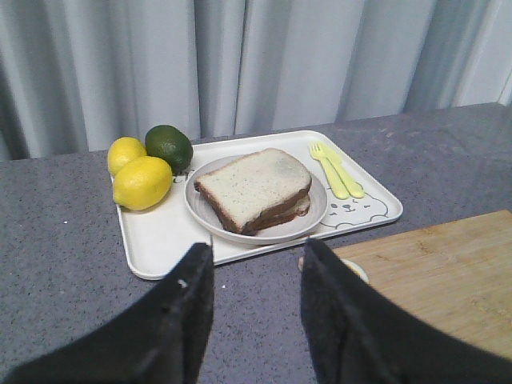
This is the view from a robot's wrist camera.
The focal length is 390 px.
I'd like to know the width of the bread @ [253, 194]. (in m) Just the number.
0.137
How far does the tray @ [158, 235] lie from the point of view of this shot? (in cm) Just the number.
48.7
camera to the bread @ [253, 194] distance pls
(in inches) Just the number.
19.5
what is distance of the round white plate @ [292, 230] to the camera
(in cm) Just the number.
50.9
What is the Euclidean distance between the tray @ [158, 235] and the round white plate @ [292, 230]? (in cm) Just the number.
16.9
